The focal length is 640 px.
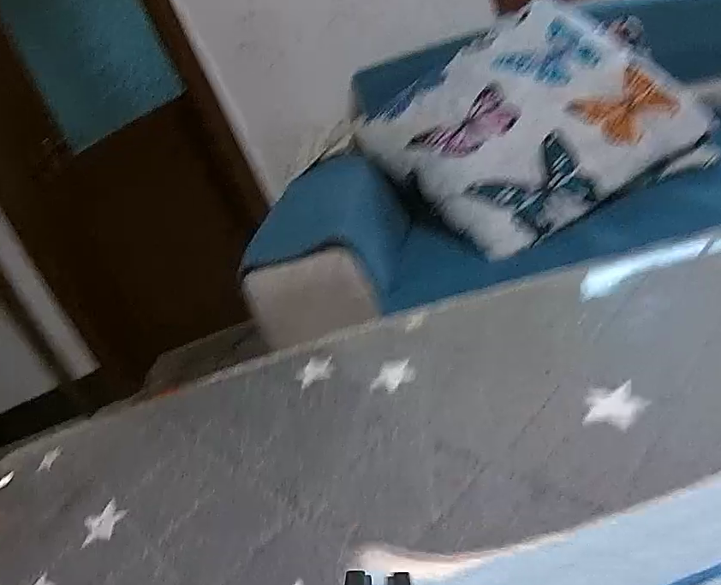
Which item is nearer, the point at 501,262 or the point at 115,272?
the point at 501,262

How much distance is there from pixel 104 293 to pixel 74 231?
0.26m

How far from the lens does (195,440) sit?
323mm

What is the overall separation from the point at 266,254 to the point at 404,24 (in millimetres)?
946

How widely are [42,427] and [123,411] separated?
2.29 metres

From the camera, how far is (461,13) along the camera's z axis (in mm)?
1625

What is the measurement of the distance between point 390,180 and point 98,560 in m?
1.21

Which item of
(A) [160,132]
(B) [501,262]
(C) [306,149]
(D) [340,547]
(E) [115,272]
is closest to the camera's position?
(D) [340,547]

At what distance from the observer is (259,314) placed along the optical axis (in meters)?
1.05

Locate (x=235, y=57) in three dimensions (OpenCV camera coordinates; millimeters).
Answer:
(-349, -681, 1702)

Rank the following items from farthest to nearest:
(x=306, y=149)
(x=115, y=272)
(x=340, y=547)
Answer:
(x=115, y=272) > (x=306, y=149) > (x=340, y=547)

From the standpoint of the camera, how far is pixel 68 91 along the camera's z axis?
6.834ft

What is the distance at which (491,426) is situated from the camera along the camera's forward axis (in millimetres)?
240

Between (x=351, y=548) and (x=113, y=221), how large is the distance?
2125 mm

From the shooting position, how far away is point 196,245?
2112 millimetres

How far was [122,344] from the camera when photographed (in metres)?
2.23

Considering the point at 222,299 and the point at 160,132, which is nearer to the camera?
the point at 160,132

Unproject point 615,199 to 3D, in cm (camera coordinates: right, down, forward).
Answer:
(50.0, -20.3, 119.2)

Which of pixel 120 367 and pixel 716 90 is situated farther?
pixel 120 367

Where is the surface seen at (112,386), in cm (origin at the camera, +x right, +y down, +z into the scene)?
(-92.1, 31.7, 221.8)

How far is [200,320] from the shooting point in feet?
7.35

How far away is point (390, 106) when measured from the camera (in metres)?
1.40

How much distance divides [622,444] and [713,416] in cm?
3.6
